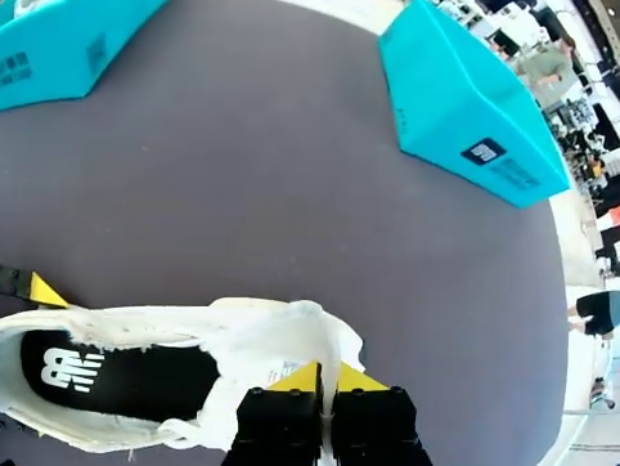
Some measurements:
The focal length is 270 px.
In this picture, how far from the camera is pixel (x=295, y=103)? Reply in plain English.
Relative to the camera, pixel (x=295, y=103) sits at a depth of 0.299 m.
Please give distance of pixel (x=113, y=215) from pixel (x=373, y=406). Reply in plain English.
Taking depth into account, pixel (x=113, y=215) and pixel (x=373, y=406) are 0.239 m apart.
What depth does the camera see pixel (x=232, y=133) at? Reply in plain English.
From the lens, pixel (x=232, y=133) is about 0.258 m away.
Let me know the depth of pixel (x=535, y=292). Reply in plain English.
By my estimate, pixel (x=535, y=292) is 0.404 m from the camera.
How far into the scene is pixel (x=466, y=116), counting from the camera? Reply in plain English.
The z-distance from the camera to pixel (x=466, y=116) is 0.258 m.
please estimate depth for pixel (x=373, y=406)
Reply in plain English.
The range from the camera to pixel (x=373, y=406) is 0.073 m.
